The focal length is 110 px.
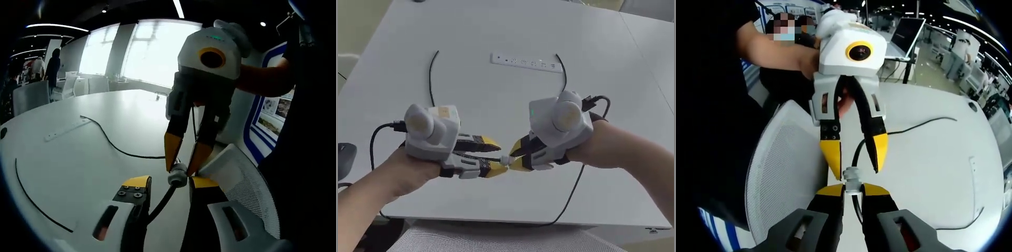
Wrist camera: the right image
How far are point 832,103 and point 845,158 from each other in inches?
8.76

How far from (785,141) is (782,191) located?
130mm

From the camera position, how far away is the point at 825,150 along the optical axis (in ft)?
0.39

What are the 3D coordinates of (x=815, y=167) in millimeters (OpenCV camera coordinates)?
(-101, 113, 311)

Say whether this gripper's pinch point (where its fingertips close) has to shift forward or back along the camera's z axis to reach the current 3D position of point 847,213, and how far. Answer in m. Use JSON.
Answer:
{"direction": "forward", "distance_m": 0.102}

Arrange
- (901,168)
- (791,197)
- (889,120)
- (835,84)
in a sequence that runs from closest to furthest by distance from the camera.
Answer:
(835,84) < (791,197) < (901,168) < (889,120)

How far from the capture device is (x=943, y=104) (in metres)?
0.42

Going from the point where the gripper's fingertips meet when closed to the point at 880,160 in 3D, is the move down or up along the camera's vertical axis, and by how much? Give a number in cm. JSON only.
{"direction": "up", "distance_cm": 2.5}

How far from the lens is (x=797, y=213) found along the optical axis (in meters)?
0.05

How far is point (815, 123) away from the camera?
0.12 metres

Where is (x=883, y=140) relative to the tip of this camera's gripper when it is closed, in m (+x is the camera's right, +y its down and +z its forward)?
(0.037, -0.050, 0.004)

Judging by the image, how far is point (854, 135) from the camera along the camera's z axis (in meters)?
0.36

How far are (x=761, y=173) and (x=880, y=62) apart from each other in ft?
0.97

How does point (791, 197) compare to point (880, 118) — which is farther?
point (791, 197)

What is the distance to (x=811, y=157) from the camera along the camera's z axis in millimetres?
314

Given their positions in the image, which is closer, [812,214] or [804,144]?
[812,214]

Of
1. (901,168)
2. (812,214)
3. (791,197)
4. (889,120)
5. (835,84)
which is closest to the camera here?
(812,214)

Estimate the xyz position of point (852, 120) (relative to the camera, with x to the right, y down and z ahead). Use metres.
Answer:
(0.011, -0.035, 0.390)

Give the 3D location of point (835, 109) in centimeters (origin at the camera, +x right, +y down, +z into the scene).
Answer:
(-1.6, -2.5, 12.5)

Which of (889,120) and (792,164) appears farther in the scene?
(889,120)

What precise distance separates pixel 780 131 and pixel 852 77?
21.6cm

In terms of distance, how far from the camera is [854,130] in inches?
14.47

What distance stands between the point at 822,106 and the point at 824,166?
25.2cm

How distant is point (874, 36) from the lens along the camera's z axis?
74 millimetres

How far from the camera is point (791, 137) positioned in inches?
10.66

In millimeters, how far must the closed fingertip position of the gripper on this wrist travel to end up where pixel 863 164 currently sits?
184
